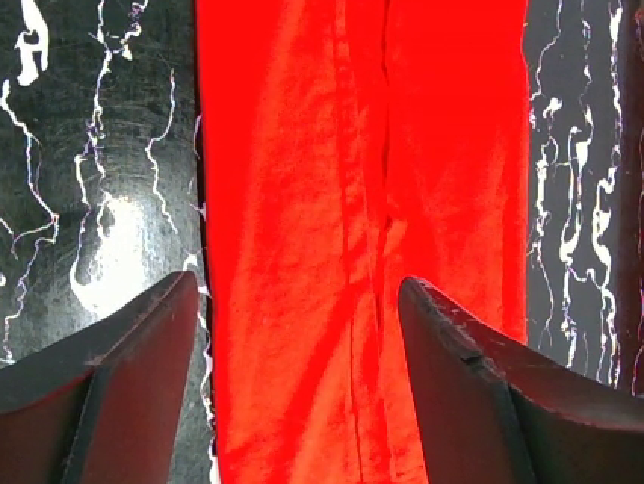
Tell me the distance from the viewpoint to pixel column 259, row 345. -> 12.7 inches
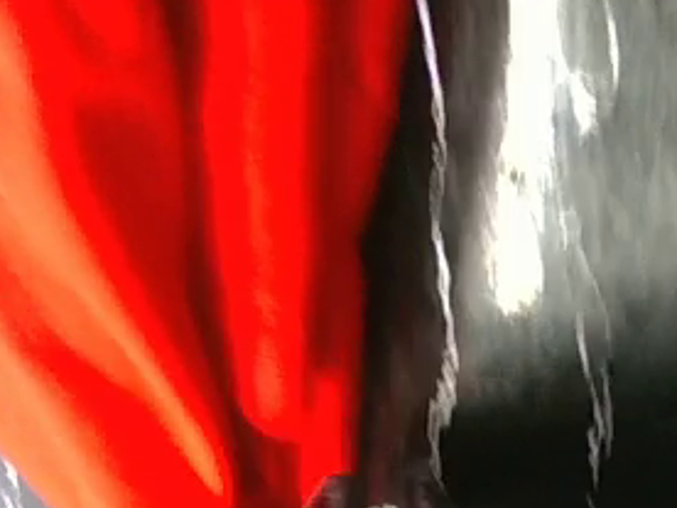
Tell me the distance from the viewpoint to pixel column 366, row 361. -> 5.9 inches
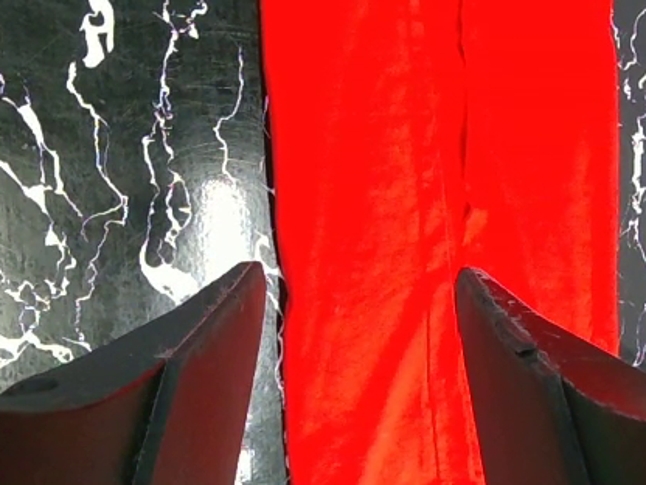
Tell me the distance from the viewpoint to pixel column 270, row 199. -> 12.2 inches
